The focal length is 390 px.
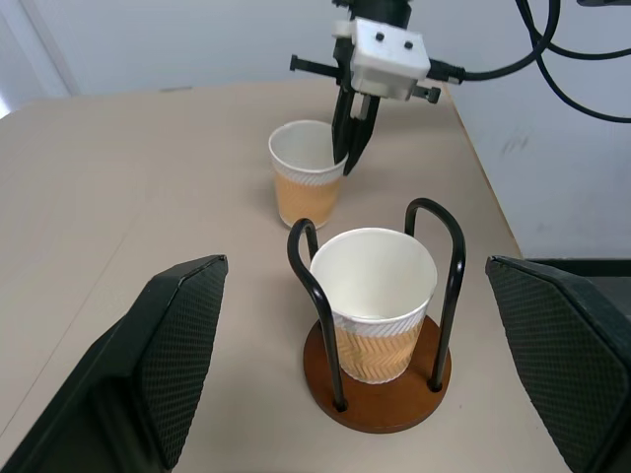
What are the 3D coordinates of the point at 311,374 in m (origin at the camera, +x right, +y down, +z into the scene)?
(-0.003, 0.091, 0.258)

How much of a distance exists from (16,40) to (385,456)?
3.201 ft

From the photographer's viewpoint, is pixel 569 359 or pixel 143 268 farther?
pixel 143 268

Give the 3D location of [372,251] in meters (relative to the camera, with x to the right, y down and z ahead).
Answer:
(0.037, 0.009, 0.257)

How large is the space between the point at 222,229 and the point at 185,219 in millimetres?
48

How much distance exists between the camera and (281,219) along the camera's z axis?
39.1cm

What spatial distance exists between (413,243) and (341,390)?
9.7 centimetres

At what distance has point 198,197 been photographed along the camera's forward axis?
43.5 centimetres

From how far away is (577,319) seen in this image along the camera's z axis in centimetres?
6.7

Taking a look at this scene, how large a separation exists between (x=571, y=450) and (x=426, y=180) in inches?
14.38

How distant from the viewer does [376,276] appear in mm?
265

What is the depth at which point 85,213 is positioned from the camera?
0.44m

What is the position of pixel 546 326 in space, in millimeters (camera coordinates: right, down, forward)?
(46, 18, 76)

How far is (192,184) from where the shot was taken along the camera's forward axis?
17.97 inches

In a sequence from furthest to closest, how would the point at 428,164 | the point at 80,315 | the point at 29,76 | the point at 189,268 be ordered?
the point at 29,76, the point at 428,164, the point at 80,315, the point at 189,268

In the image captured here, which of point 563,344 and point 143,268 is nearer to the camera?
point 563,344

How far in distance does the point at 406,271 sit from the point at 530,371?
0.17 m

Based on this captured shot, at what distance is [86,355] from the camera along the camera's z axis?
0.205 feet

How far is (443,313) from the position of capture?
20.8 centimetres

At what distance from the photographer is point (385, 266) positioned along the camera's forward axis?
0.26m

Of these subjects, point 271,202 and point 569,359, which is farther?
point 271,202

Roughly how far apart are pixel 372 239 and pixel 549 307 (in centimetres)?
17.8

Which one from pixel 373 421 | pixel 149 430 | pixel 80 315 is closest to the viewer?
pixel 149 430
